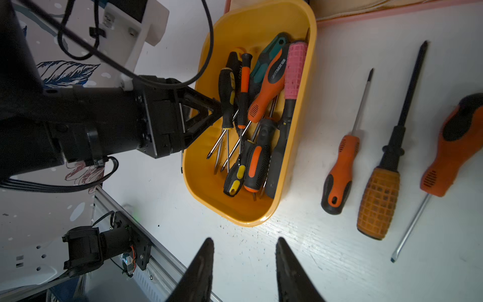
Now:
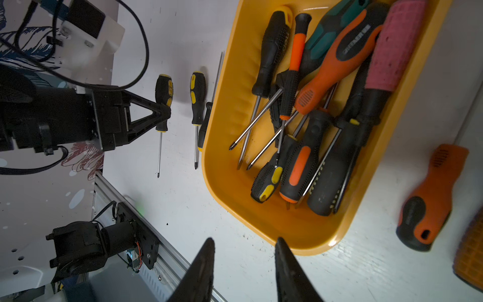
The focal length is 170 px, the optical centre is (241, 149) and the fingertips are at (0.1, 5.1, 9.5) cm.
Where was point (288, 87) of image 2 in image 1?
[241, 104]
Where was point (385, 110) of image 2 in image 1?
[294, 111]
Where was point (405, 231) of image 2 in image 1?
[324, 201]
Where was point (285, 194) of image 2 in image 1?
[248, 185]
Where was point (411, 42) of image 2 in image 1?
[301, 68]
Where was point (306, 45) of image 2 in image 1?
[250, 74]
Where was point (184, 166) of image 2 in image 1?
[173, 172]
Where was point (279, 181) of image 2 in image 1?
[243, 177]
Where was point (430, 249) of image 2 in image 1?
[341, 212]
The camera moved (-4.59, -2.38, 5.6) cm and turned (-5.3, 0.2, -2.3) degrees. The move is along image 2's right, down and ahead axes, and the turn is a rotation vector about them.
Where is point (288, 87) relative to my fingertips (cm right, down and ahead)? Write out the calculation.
Match in image 1: (241, 104)
Lens distortion: small
Corrected for the turn = (241, 104) rotated by (5.3, -0.2, 2.3) degrees = (243, 87)
Parallax in x = 243 - 288 = -45 px
Pixels from centre = 243 - 241 = 2 px
Depth = (focal length × move right - pixels from centre × move ahead) / parallax = (170 × (-4.59) - 2 × 5.6) / (-45) = (-780.3 - 11.2) / (-45) = -791.5 / (-45) = 17.6 cm
Right of the camera ≈ 4.9 cm
Down from the camera ≈ -6.0 cm
Offset = (right, down, depth) - fingertips = (4.9, -6.0, 17.6) - (0.1, 5.1, 9.5) = (4.8, -11.1, 8.1) cm
Between the fingers? no
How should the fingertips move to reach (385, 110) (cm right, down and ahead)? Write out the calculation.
Match in image 1: (294, 111)
Lens distortion: small
Corrected for the turn = (294, 111) rotated by (5.3, -0.2, 2.3) degrees = (296, 96)
Parallax in x = 296 - 385 = -89 px
Pixels from centre = 296 - 241 = 55 px
Depth = (focal length × move right - pixels from centre × move ahead) / parallax = (170 × (-4.59) - 55 × 5.6) / (-89) = (-780.3 - 308) / (-89) = -1088.3 / (-89) = 12.2 cm
Right of the camera = (x - centre x) × depth / focal length = (385 - 241) × 12.2 / 170 = 10.3 cm
Down from the camera = (y - centre y) × depth / focal length = (110 - 149) × 12.2 / 170 = -2.8 cm
Offset = (right, down, depth) - fingertips = (10.3, -2.8, 12.2) - (0.1, 5.1, 9.5) = (10.2, -7.9, 2.7) cm
Between the fingers? no
